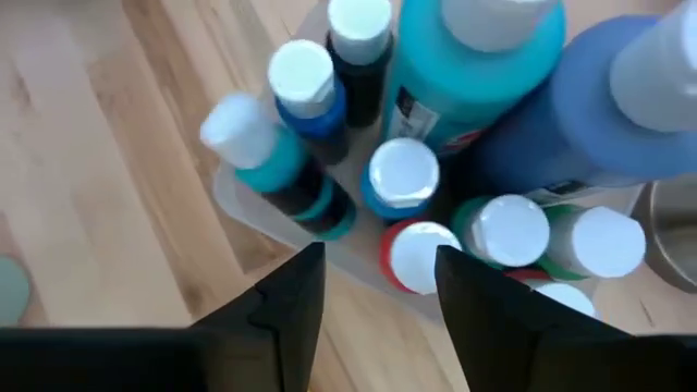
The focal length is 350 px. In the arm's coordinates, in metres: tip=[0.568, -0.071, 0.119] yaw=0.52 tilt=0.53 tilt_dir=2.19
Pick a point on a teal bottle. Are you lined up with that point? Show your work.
Teal bottle: at (277, 169)
Where the gripper would land: (381, 257)
Error right in the image ≈ -0.037 m
Error up in the image ≈ 0.032 m
Image right, in the arm's axes = (cos(yaw), sin(yaw)) = (cos(0.52), sin(0.52)) = (0.868, 0.497)
Image up, in the arm's axes = (-sin(yaw), cos(yaw)) = (-0.497, 0.868)
Move = error right × image right + error up × image up = -0.037 × (0.868, 0.497) + 0.032 × (-0.497, 0.868) = (-0.048, 0.009) m
Target = tip + move = (0.568, -0.071) + (-0.048, 0.009) = (0.520, -0.062) m
Length of the move = √((-0.048)² + 0.009²) = 0.049 m
Lined up (within 0.02 m)? 0.049 ≥ 0.02, so no
